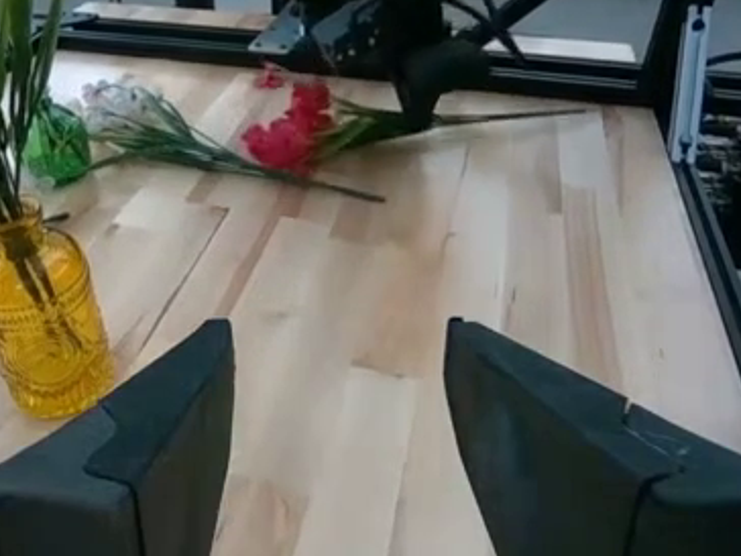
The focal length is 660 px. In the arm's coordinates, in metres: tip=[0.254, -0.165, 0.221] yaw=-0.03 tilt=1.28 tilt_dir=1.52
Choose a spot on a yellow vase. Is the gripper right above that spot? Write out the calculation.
Yellow vase: at (29, 273)
Going straight down, the gripper lands: below the image
Offset right in the image ≈ -0.132 m
Offset up in the image ≈ 0.180 m
Image right, in the arm's axes = (cos(yaw), sin(yaw)) = (cos(-0.03), sin(-0.03)) = (1.000, -0.030)
Image up, in the arm's axes = (-sin(yaw), cos(yaw)) = (0.030, 1.000)
Move = offset right × image right + offset up × image up = -0.132 × (1.000, -0.030) + 0.180 × (0.030, 1.000) = (-0.127, 0.184) m
New position = tip + move = (0.254, -0.165) + (-0.127, 0.184) = (0.127, 0.019) m
Length of the move = √((-0.127)² + 0.184²) = 0.224 m
Lined up (within 0.02 m)? 0.224 ≥ 0.02, so no
